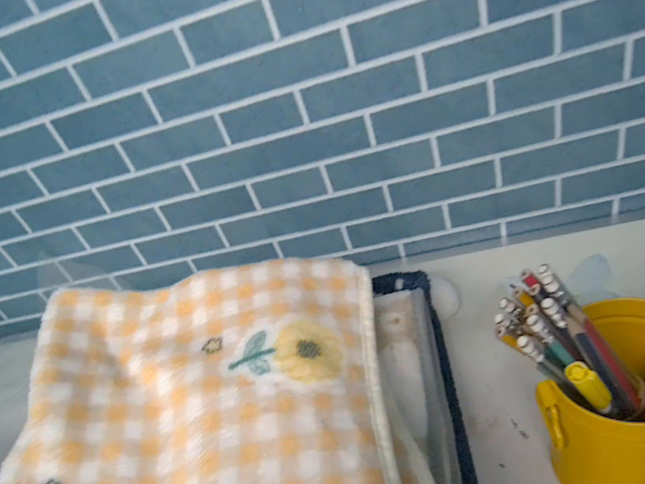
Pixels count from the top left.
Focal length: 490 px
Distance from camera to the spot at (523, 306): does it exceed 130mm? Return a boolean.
True
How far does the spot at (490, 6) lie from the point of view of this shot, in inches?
17.5in
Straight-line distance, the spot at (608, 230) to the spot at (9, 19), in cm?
65.0cm
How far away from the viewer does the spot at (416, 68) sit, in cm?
48.7cm
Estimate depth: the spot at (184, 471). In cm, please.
29.1cm
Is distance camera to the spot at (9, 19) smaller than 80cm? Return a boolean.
True
